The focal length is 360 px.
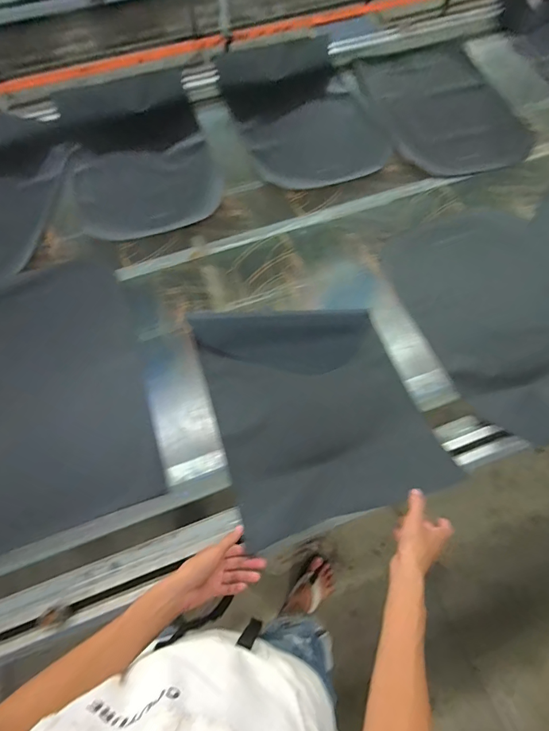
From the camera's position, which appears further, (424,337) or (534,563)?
(534,563)

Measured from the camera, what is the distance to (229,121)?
1.192 m

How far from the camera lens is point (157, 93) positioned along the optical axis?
126.7cm

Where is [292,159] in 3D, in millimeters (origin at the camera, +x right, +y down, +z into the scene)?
(58, -689, 1209)

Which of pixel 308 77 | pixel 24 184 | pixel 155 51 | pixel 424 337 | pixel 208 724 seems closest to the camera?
pixel 208 724

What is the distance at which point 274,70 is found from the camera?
4.538ft

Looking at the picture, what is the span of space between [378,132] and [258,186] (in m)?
0.517

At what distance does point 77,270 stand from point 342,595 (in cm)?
135.6

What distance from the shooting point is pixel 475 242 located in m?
0.972

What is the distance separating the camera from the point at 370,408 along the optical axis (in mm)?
777

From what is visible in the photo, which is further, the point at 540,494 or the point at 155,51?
the point at 155,51

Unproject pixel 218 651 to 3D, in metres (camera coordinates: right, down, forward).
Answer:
(-0.071, 0.361, 0.458)

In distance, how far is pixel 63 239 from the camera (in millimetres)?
973

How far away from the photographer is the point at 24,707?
381mm

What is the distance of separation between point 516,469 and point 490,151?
1.131m

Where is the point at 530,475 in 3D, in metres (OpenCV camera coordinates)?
(0.969, 0.418, 1.370)

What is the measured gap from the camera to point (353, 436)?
0.751 m

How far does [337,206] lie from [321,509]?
31.27 inches

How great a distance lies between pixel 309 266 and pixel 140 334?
456 mm

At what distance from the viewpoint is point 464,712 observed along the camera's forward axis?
1.195 meters

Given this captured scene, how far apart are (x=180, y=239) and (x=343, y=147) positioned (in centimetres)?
68.1

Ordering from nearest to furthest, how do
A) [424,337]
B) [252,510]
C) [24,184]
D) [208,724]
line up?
1. [208,724]
2. [252,510]
3. [424,337]
4. [24,184]

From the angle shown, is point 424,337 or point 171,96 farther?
point 171,96
